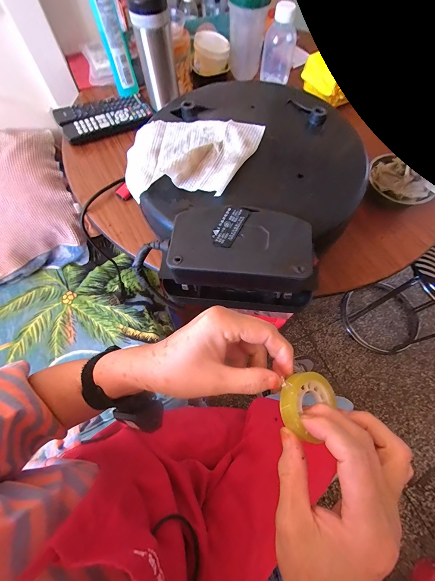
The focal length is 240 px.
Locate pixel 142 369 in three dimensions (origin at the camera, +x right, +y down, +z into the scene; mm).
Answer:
(-65, 71, 212)

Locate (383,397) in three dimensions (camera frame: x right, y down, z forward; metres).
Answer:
(0.739, 0.480, 1.012)

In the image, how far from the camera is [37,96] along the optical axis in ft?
2.54

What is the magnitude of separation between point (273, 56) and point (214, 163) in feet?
1.42

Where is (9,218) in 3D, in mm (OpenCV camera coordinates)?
(-506, -169, 637)

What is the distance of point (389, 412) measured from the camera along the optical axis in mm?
984

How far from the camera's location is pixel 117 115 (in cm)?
55.4

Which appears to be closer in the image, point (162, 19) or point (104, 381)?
point (104, 381)

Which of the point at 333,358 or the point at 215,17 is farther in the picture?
the point at 333,358

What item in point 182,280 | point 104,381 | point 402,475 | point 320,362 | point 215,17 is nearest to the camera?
point 402,475

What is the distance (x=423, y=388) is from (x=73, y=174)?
1.48m

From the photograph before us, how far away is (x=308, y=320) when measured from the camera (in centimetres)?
115.9

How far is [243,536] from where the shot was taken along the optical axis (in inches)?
13.41

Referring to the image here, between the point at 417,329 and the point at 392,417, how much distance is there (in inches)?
17.26

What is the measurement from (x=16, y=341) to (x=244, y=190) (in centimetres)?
69.3

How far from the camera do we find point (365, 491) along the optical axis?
13.5cm

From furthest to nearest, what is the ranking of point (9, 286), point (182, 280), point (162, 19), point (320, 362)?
point (320, 362), point (9, 286), point (162, 19), point (182, 280)

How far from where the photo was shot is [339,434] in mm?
156

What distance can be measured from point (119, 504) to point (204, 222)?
1.070 feet

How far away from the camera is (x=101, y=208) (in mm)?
490

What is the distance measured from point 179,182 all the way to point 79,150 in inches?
13.24

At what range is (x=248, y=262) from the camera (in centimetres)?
27.4

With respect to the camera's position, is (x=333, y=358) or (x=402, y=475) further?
(x=333, y=358)
